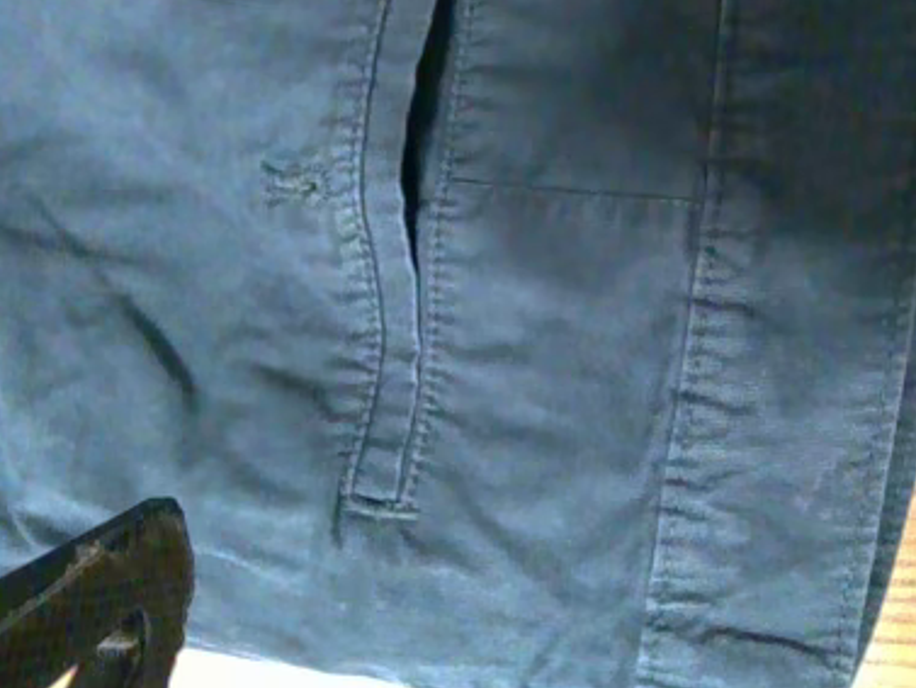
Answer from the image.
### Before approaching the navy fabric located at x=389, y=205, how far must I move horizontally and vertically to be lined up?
Left 4.5 cm / up 0.4 cm.

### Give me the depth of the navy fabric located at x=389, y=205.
Approximately 20.0 cm.

